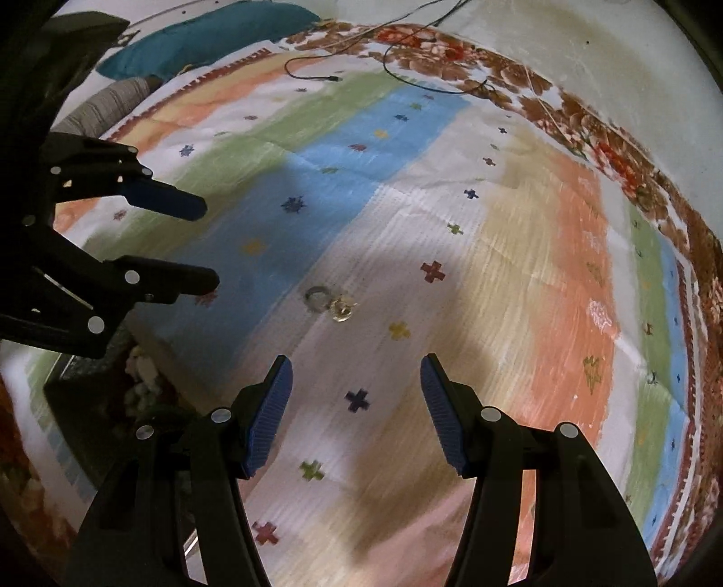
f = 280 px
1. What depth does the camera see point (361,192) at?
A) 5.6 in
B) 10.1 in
B
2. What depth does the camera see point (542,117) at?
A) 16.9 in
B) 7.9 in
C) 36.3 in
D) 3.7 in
A
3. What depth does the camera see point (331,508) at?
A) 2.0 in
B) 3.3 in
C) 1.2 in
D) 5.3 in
D
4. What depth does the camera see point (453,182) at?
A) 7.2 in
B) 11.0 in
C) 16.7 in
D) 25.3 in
B
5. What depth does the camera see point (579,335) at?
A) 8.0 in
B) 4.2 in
A
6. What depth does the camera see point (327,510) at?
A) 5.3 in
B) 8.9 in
A
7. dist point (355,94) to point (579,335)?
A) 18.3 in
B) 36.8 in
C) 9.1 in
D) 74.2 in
A
